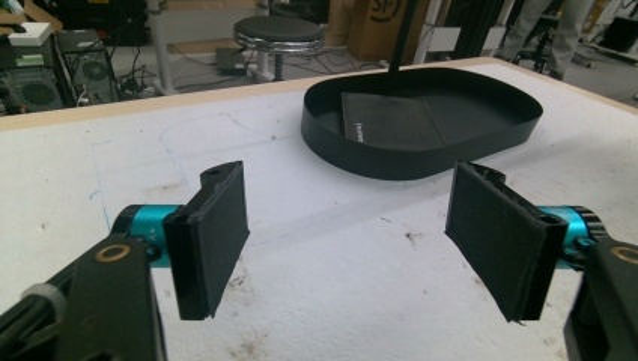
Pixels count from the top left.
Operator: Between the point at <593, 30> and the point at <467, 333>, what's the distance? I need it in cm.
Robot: 463.2 centimeters
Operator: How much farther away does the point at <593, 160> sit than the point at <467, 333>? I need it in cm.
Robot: 17.4 centimeters
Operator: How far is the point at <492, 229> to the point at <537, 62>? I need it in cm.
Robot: 351.4 centimeters
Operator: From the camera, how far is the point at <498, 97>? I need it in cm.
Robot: 42.4 centimeters
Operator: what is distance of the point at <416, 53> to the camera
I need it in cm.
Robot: 244.1 centimeters
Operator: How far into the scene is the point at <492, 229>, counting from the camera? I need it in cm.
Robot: 8.4 centimeters
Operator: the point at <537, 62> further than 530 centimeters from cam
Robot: No
